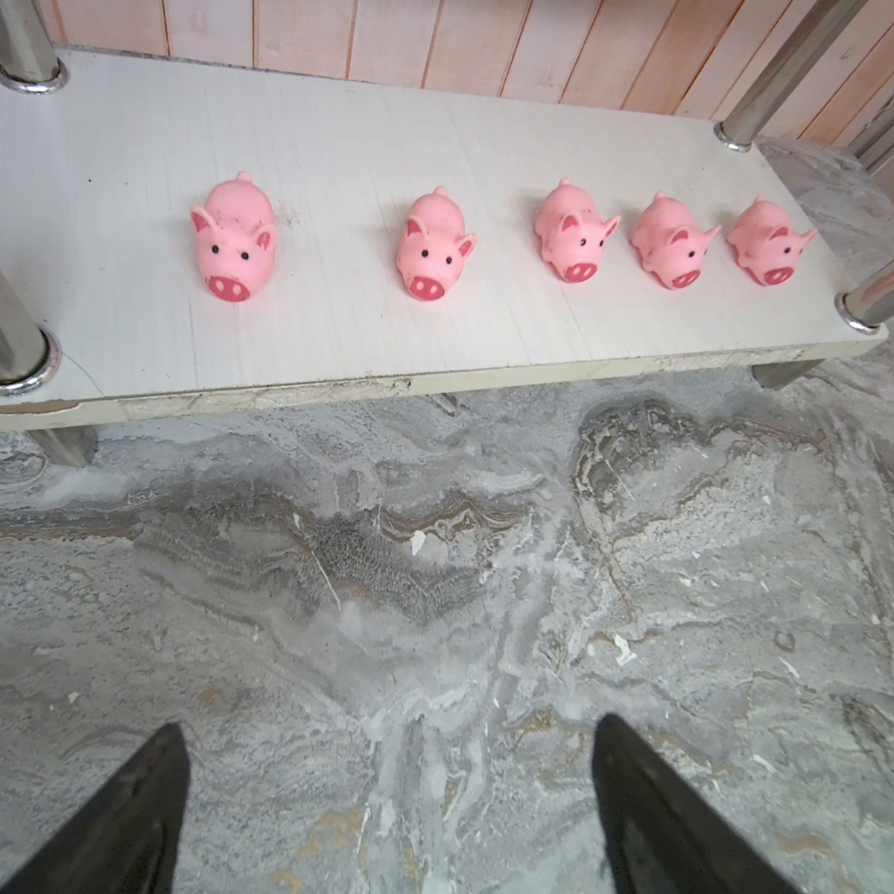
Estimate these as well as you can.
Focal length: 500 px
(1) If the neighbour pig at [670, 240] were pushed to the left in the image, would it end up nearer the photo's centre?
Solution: yes
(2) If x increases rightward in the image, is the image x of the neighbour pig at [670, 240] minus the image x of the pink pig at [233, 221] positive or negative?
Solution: positive
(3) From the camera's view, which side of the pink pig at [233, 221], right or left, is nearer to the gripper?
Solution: right
